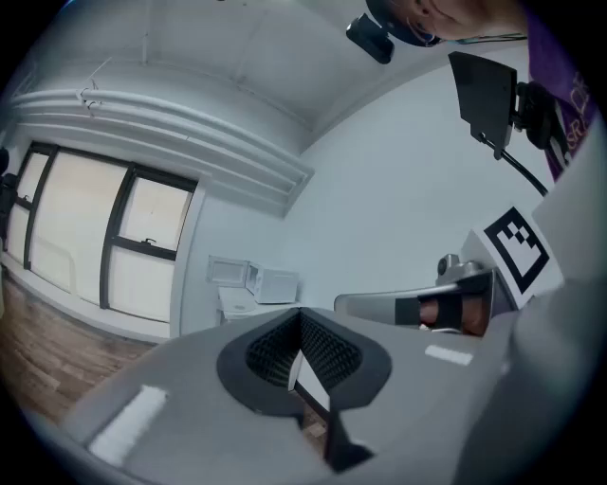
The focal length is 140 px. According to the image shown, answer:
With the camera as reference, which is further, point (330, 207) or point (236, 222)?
point (236, 222)

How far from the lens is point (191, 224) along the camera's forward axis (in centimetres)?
111.4

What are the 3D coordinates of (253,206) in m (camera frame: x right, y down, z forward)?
(-0.526, -0.373, 1.521)

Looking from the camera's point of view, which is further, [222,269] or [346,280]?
[222,269]

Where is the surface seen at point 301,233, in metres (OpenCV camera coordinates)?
(0.000, -0.066, 1.333)

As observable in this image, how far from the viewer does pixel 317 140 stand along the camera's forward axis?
5.083 ft

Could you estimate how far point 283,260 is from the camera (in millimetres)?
1474

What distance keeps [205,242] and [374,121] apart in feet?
5.998

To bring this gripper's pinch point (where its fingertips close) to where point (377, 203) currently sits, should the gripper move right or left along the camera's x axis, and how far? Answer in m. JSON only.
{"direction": "right", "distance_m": 0.445}

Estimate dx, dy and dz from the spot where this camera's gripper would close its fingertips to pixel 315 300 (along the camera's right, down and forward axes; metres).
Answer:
(0.094, 0.381, 0.869)

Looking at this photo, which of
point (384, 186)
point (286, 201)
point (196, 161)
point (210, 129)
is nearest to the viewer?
point (384, 186)

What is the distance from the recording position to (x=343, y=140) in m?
1.144

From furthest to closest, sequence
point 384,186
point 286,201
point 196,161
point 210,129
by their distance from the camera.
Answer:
point 286,201
point 196,161
point 210,129
point 384,186

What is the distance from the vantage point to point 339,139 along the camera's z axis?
1.203 meters

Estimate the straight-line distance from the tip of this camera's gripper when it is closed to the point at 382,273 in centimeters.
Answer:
69.1

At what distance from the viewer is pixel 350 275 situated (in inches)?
31.98

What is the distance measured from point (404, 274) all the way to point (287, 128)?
7.062 feet

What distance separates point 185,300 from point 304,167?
5.625 ft

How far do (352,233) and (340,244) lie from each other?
0.108 meters

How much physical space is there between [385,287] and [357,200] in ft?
1.878

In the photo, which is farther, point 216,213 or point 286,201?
point 286,201

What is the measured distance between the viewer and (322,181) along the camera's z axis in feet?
4.128

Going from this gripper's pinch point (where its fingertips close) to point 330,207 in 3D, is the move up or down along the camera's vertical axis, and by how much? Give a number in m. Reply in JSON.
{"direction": "up", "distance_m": 0.310}

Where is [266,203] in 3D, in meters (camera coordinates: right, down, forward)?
(-0.399, -0.438, 1.620)

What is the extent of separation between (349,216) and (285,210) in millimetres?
996

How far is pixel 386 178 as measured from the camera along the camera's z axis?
74.7cm

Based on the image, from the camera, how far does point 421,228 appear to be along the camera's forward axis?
54.6cm
